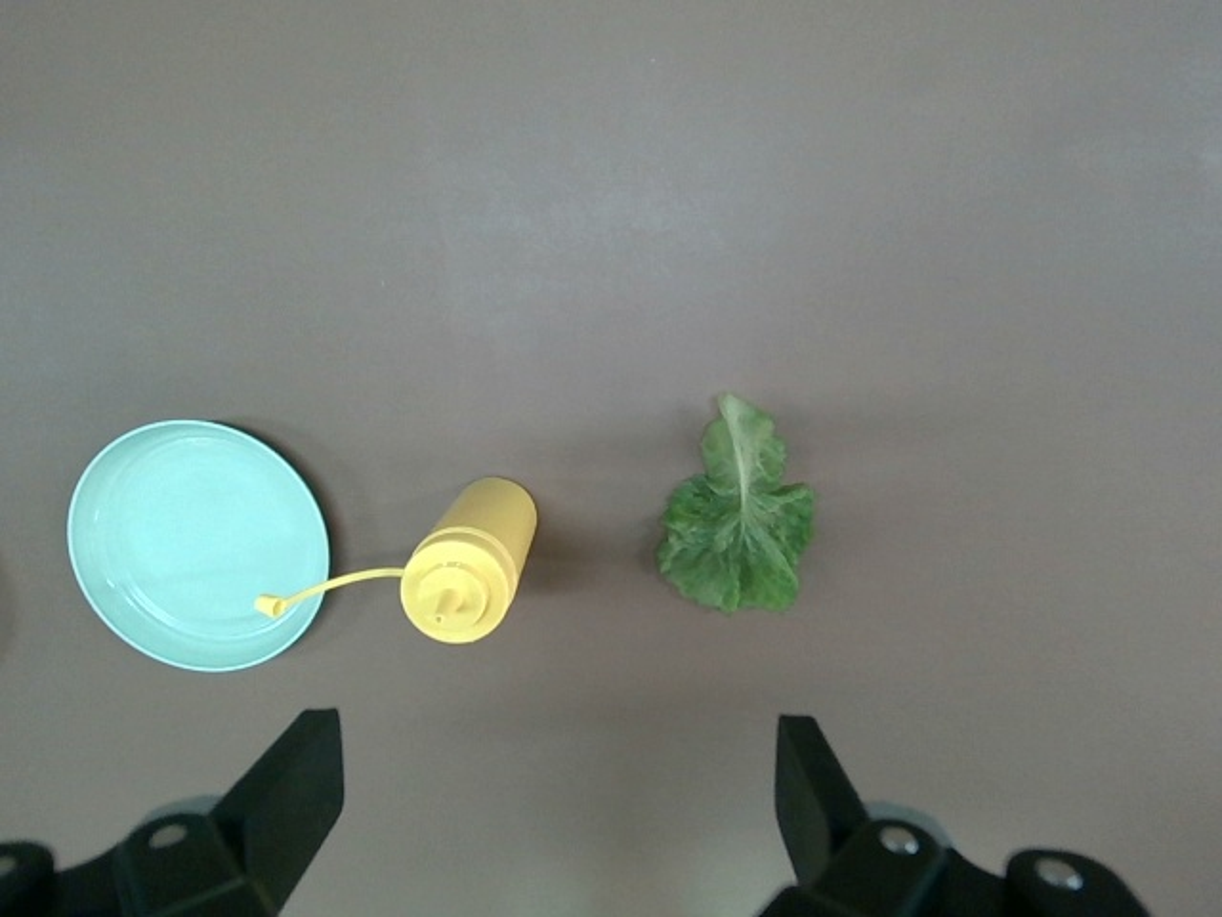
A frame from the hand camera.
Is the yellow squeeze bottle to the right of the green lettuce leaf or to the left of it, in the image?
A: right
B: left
B
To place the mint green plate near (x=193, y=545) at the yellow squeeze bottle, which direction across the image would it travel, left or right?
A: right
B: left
A
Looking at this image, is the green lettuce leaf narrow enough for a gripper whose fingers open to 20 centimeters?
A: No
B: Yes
B
